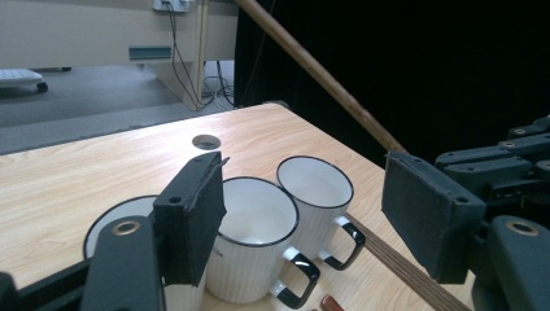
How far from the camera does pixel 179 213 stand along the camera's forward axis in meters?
0.066

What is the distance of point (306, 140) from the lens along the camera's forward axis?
57.5 centimetres

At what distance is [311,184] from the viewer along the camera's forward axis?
0.347m

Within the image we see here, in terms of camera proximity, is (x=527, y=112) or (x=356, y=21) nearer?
(x=527, y=112)

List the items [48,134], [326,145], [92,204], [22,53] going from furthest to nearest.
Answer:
[48,134]
[22,53]
[326,145]
[92,204]

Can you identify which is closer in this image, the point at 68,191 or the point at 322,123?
the point at 68,191

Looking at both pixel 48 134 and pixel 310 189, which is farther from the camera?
pixel 48 134

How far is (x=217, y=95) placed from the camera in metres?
1.980

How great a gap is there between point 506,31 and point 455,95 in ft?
0.746

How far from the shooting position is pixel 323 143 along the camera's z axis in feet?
1.912

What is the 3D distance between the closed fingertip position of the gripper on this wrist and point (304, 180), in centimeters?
23.7

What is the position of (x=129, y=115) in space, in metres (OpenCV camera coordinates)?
(-0.836, -0.224, 1.596)

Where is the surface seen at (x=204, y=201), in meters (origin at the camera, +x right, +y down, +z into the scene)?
(-0.019, 0.013, 0.076)

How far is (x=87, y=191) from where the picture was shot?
0.354 m

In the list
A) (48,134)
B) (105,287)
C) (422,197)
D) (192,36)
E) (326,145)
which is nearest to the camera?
(105,287)

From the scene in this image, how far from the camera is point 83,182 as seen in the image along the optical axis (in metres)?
0.364

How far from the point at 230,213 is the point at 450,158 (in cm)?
20.6

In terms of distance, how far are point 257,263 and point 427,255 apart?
18.2 cm

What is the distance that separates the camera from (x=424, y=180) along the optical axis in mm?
77

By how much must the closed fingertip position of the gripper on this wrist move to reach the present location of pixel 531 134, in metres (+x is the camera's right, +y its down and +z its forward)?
(0.145, -0.020, 0.056)

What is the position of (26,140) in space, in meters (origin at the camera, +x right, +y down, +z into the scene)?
(-1.127, -0.066, 1.262)

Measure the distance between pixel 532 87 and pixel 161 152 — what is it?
1051 millimetres

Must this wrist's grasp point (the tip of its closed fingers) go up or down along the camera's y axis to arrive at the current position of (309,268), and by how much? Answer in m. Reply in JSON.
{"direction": "down", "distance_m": 0.086}

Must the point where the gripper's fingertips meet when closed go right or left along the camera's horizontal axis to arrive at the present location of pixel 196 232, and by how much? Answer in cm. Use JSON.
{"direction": "left", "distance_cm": 3.0}

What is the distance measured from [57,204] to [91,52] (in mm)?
1231

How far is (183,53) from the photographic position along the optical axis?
155.3 cm

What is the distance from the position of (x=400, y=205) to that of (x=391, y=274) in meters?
0.304
